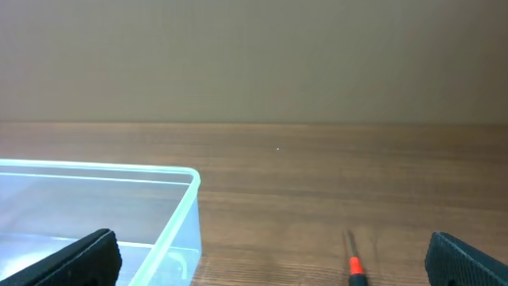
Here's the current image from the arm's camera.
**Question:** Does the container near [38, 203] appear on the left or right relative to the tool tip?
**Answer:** Left.

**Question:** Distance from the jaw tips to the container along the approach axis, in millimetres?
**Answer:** 223 mm.

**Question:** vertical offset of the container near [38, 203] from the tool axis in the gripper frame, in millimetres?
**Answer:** 157 mm down.

